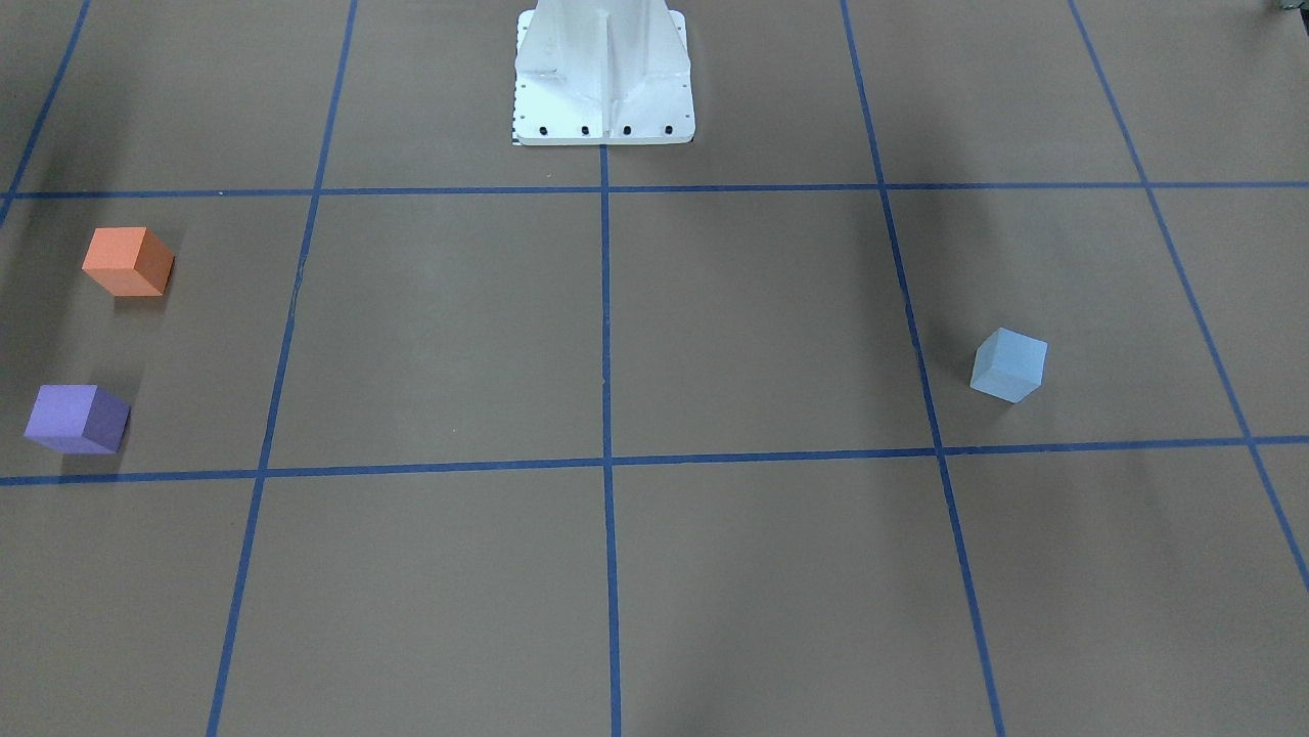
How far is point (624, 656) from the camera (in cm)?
74.7
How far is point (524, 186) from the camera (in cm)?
99.7
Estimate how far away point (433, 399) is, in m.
0.854
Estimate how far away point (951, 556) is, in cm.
80.9
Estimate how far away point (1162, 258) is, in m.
0.996
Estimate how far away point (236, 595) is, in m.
0.753
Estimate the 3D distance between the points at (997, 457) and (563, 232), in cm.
62.4
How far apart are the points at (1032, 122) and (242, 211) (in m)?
1.158
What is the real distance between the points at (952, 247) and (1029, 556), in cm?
42.3
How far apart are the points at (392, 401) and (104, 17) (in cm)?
80.8
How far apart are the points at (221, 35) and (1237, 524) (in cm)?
154.4
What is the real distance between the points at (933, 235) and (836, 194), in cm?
14.7
